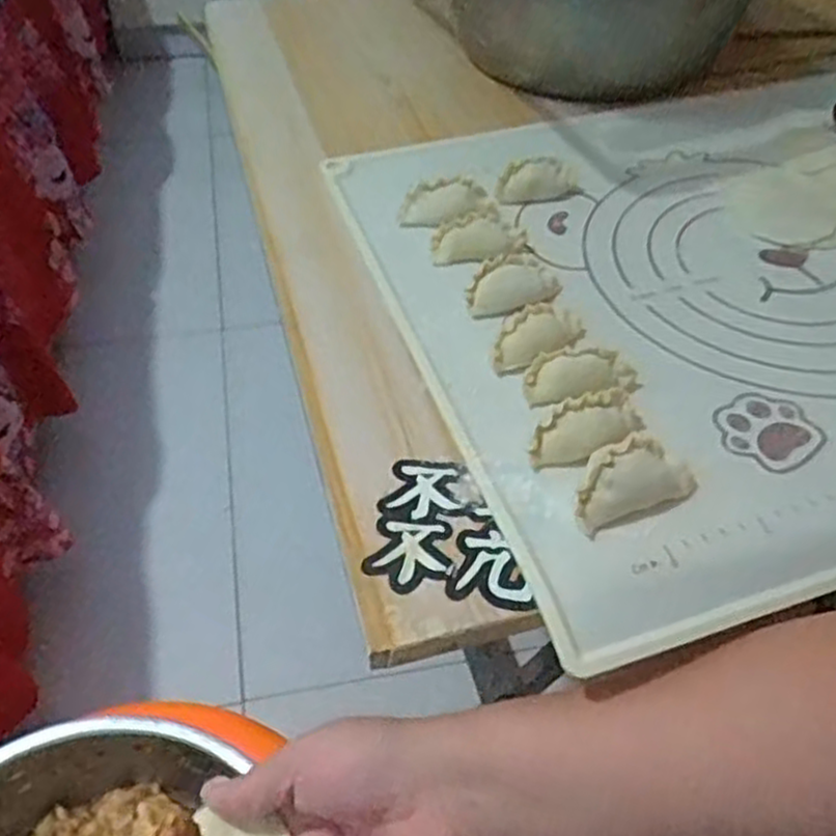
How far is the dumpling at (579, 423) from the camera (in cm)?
38.8
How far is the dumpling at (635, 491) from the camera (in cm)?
36.4
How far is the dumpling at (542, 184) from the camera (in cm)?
53.6
